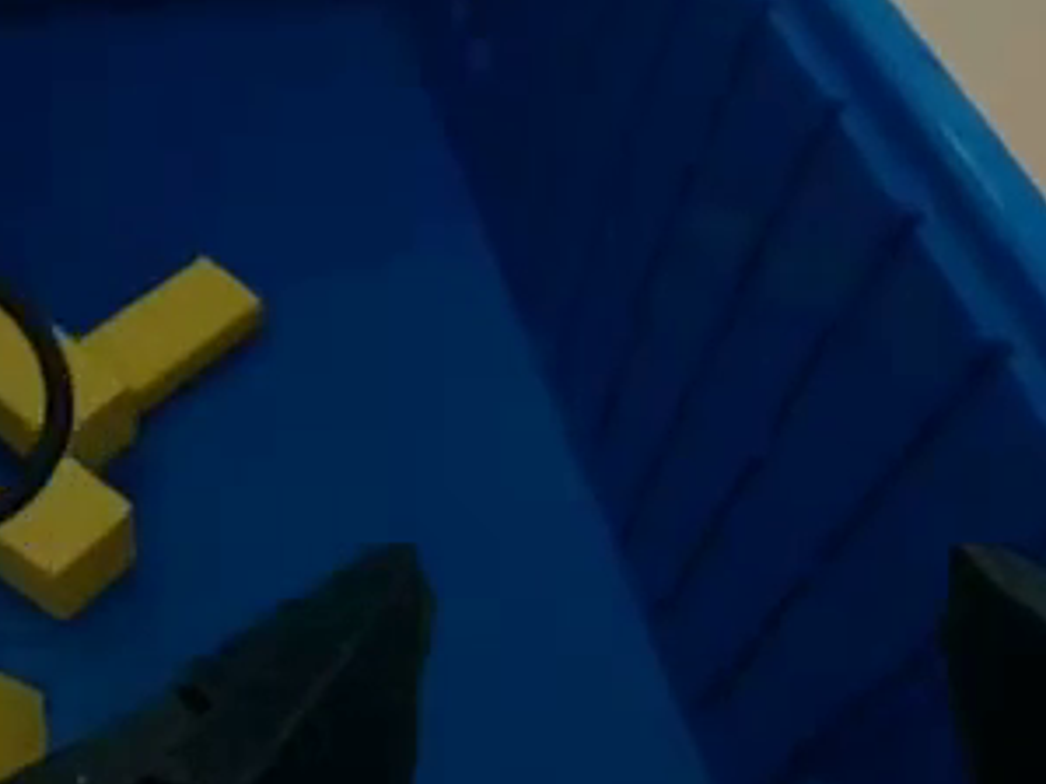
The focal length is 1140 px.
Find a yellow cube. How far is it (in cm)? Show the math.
Pixel: (194, 316)
Edge pixels: (120, 371), (240, 281)
Span in the image = sqrt((240 - 120)^2 + (371 - 281)^2) = 150 px
Actual span ≈ 5.2 cm
Distance from the camera = focal length * actual span / span in the image = 1140 * 5.2 / 150 = 39.5 cm
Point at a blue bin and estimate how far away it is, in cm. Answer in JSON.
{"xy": [421, 33], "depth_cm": 48.7}
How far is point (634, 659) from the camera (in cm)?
36.3
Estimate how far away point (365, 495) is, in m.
0.379
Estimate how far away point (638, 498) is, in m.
0.358
